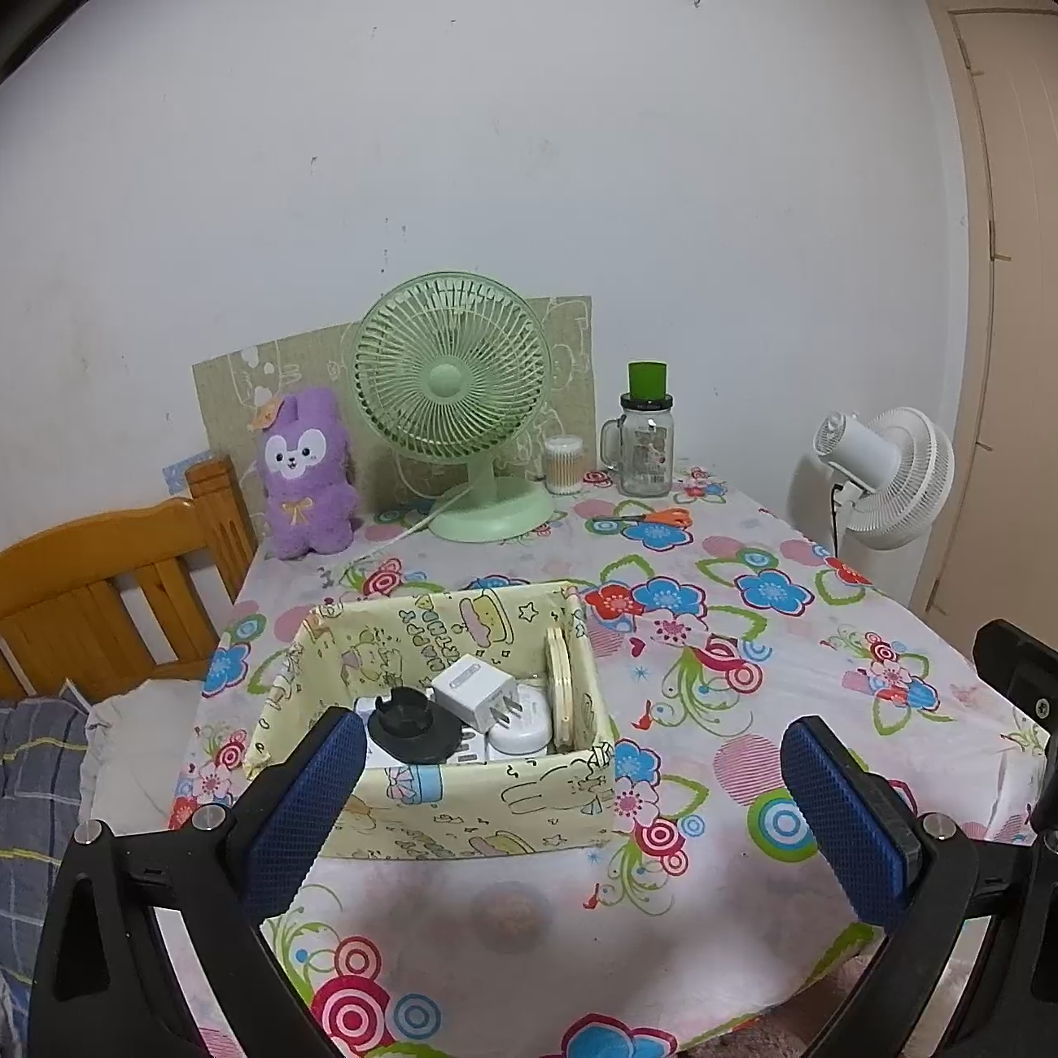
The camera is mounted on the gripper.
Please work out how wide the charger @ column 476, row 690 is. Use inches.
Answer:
~2.2 in
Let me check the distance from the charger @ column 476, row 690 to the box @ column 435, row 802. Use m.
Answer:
~0.107 m
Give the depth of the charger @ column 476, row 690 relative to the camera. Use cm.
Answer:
~32.0 cm
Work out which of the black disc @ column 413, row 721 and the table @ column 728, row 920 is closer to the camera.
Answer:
The table
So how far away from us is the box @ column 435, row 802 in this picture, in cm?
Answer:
~21.8 cm
